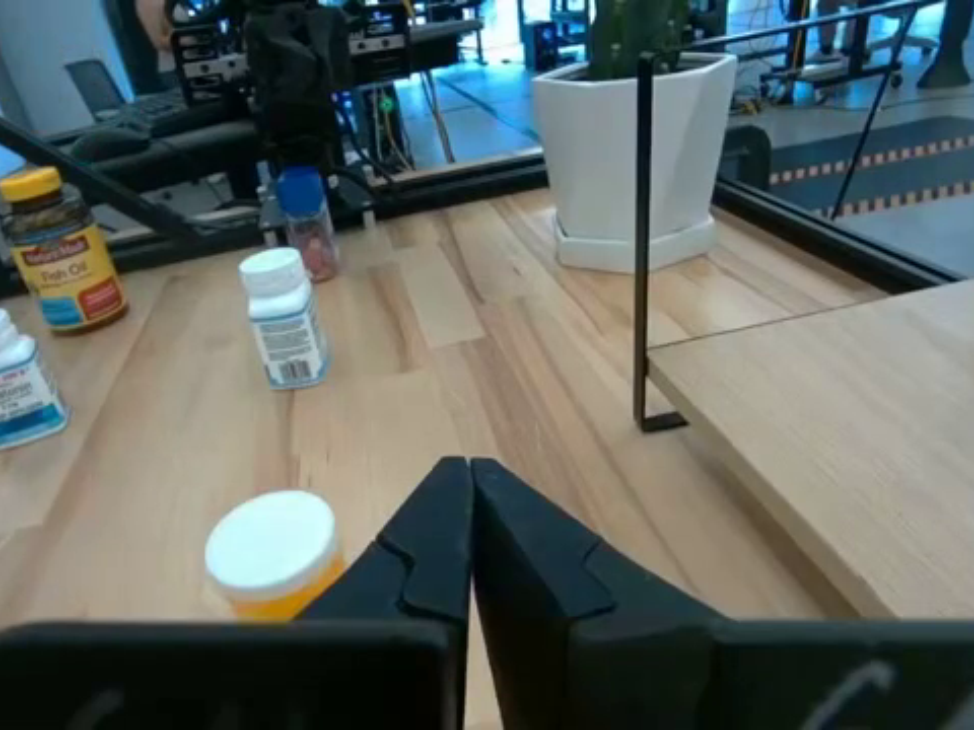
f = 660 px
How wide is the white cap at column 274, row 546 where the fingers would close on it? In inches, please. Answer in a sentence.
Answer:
Side to side, the width of the white cap at column 274, row 546 is about 1.7 inches.
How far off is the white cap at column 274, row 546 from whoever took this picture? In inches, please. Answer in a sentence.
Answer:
The camera is separated from the white cap at column 274, row 546 by 8.5 inches.
